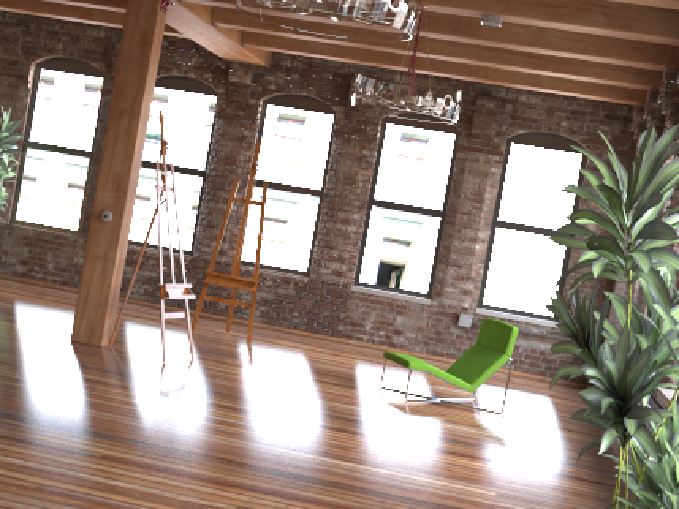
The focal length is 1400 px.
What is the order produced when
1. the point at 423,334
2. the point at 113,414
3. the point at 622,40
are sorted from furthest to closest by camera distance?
the point at 423,334 > the point at 622,40 > the point at 113,414

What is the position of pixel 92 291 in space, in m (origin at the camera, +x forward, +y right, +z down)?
(12.15, -2.16, 0.33)

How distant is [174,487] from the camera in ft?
23.2

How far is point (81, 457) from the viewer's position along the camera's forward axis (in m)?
7.36

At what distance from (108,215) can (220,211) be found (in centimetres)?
488

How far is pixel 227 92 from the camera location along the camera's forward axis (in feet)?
55.4

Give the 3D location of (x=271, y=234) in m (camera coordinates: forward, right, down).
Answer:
(17.02, -0.83, -0.24)

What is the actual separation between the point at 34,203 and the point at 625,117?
7245mm

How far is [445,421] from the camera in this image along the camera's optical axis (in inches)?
449

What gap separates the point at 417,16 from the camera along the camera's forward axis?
601 cm

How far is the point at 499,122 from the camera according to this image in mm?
16481

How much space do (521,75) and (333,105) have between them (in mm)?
2887

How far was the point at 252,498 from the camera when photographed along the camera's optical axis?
714 centimetres

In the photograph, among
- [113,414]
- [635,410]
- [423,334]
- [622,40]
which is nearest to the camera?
[635,410]

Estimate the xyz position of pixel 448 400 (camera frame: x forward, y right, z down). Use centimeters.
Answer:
(1276, 98, 132)

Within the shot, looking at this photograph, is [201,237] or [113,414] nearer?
[113,414]

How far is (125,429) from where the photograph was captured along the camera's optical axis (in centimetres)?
843

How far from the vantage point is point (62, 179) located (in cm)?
1735

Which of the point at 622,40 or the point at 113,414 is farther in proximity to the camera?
the point at 622,40

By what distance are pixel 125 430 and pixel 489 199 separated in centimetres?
889

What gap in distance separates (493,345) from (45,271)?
6.79 metres

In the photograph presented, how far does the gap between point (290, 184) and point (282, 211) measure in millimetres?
341
